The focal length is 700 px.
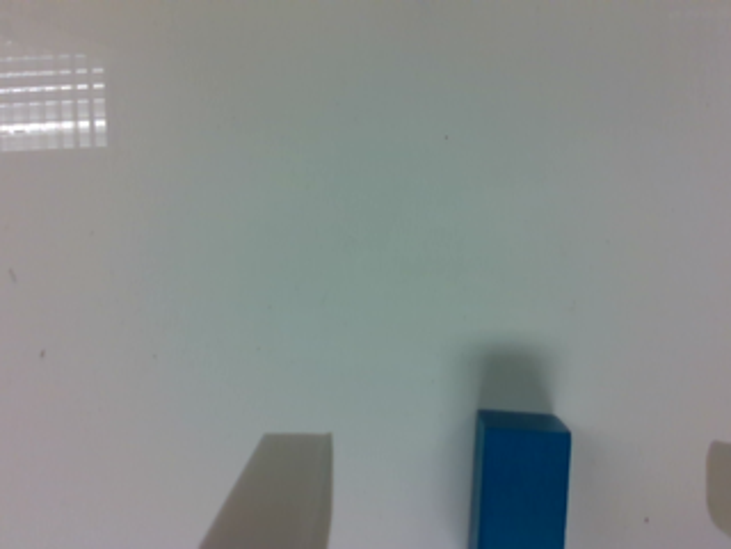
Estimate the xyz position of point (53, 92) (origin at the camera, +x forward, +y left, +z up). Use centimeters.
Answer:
(26.0, 11.5, 6.6)

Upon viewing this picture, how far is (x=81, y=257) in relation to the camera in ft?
0.854

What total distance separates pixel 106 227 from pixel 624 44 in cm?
20.1

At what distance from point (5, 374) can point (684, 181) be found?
259 millimetres

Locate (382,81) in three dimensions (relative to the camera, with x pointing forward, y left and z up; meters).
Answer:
(0.259, -0.006, 0.071)

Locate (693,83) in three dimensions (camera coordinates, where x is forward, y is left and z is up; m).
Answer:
(0.258, -0.119, 0.069)

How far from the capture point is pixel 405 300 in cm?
26.0

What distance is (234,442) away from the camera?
261 mm

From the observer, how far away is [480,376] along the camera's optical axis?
26.0cm

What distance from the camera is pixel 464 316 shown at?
10.22 inches

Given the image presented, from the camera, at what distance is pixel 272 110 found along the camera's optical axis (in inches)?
10.20

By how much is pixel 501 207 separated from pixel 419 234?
3.2 centimetres

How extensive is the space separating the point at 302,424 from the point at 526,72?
0.154 m

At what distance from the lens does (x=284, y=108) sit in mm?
259

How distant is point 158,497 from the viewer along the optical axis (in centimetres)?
26.1

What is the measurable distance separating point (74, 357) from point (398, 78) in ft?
0.518

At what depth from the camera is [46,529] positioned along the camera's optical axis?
26.2 centimetres

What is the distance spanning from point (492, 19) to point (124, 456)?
0.689 feet
